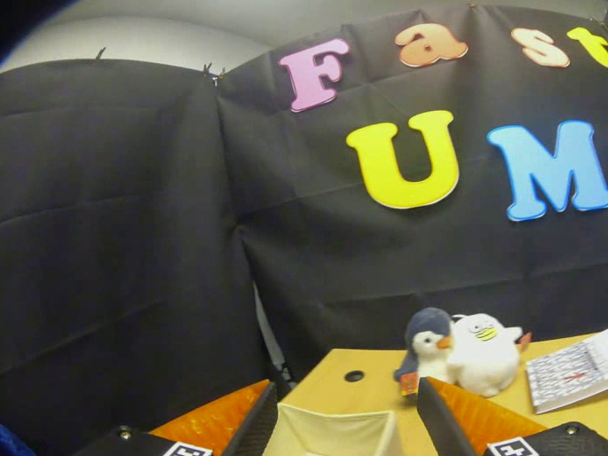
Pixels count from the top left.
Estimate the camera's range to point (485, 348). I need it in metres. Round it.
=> 0.43 metres.
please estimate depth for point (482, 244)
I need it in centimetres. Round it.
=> 73 centimetres.
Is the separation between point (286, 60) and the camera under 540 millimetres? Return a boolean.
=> False
